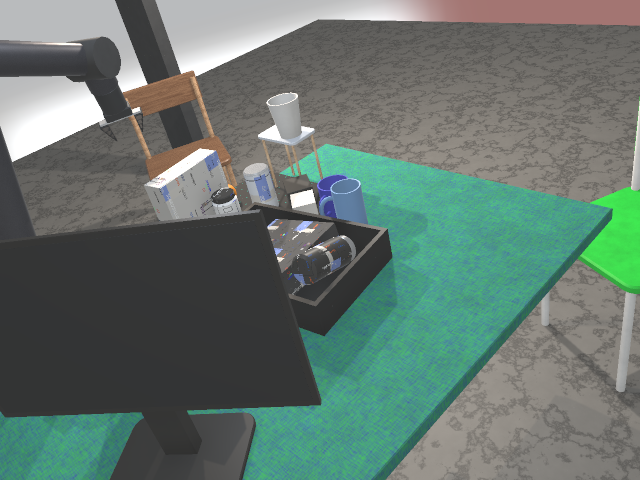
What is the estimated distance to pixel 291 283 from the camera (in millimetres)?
1146

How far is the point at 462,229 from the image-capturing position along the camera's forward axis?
49.88 inches

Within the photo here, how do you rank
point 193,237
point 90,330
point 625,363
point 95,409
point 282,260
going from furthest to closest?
point 625,363 → point 282,260 → point 95,409 → point 90,330 → point 193,237

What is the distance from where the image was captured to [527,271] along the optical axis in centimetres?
110.9

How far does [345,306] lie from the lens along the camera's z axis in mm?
1120

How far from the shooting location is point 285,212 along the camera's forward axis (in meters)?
1.351

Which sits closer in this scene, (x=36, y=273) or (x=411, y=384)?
(x=36, y=273)

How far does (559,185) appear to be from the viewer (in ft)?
9.868

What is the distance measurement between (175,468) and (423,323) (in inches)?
19.18

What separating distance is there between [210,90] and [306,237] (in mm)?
4814

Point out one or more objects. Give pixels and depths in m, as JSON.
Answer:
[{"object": "can", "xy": [260, 184], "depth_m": 1.453}, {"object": "cup", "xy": [286, 114], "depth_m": 1.430}]

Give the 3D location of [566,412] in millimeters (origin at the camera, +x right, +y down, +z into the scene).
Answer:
(815, 570, 1900)

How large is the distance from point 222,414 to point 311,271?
306 millimetres

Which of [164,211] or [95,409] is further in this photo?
[164,211]

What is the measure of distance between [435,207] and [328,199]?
25.9 centimetres

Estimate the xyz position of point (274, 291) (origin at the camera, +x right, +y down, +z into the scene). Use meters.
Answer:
(-0.053, 0.060, 0.675)

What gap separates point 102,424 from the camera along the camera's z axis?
1014 millimetres

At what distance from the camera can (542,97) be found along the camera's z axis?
154.87 inches
